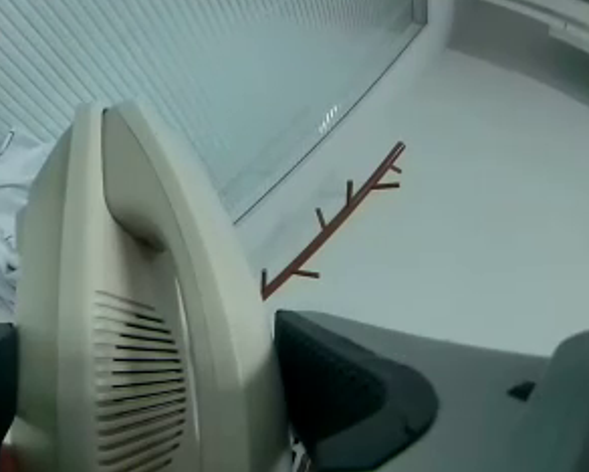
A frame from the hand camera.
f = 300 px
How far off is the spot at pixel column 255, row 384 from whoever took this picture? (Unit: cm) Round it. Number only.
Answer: 7
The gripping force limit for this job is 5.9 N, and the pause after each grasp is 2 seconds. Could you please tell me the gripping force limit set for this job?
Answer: The gripping force limit for this job is 5.9 N.
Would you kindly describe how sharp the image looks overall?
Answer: The image looks somewhat soft, with little fine detail.
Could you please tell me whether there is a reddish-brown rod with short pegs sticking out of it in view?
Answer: Yes, there is a reddish-brown rod with short pegs in view.
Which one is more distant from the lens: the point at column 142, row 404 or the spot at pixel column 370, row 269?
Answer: spot at pixel column 370, row 269
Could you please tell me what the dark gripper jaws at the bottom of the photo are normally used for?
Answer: Grasping and holding objects
